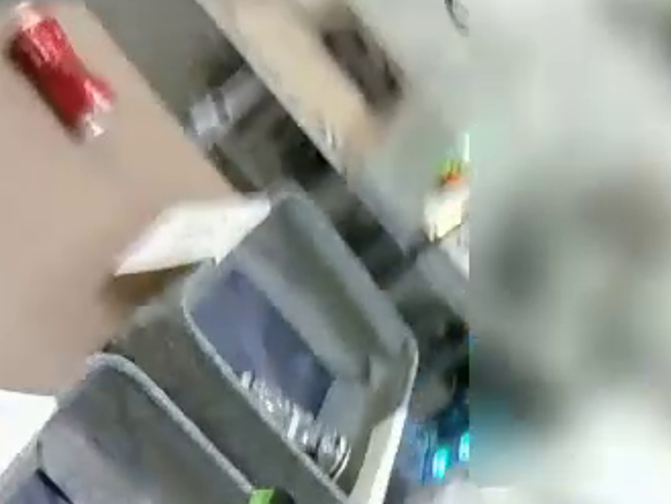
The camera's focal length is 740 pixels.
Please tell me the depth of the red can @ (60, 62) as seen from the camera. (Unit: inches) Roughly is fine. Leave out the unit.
26
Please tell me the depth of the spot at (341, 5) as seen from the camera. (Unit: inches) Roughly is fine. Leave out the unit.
96
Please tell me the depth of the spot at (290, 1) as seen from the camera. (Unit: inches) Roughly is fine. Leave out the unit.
81
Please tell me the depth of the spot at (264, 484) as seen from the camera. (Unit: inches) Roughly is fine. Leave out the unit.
20
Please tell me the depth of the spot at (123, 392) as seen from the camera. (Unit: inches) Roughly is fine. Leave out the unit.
17
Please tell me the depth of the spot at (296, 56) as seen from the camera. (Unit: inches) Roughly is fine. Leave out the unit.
72
